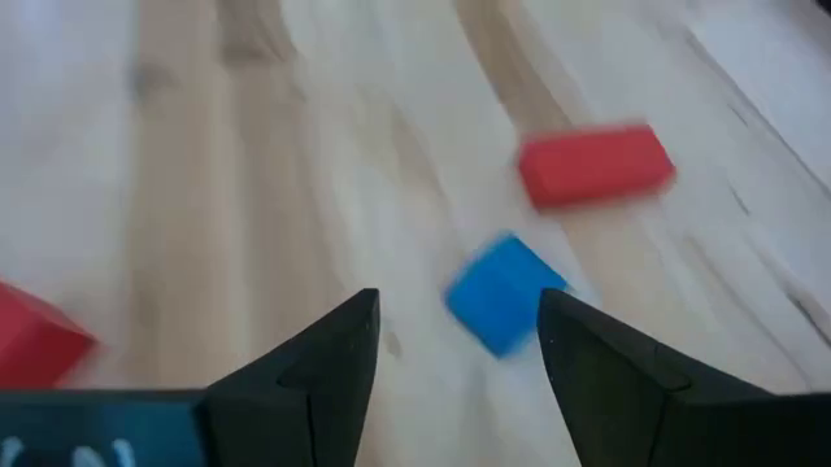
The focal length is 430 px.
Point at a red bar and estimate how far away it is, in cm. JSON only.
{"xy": [597, 161], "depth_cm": 17.4}
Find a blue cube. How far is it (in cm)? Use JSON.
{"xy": [505, 292], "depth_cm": 14.6}
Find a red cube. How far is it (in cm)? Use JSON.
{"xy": [33, 339], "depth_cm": 12.7}
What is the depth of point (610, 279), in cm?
16.6
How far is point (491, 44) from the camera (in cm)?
22.8
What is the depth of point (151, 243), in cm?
16.7
